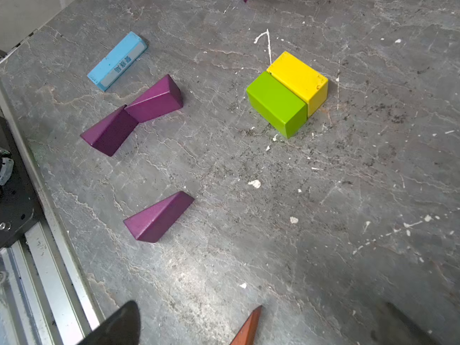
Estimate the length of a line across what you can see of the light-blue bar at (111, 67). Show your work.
Actual span: about 8.6 cm
Edges: (95, 84), (141, 37)
Span in the image = sqrt((141 - 95)^2 + (84 - 37)^2) = 66 px
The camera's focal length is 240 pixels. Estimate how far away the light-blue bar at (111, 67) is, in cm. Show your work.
Depth = focal length * actual span / span in the image = 240 * 8.6 / 66 = 31.3 cm
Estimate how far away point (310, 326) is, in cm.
19.4
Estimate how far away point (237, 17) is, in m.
0.324
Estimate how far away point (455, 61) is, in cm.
24.3
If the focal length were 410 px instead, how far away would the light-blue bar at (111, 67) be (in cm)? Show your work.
Depth = focal length * actual span / span in the image = 410 * 8.6 / 66 = 53.4 cm
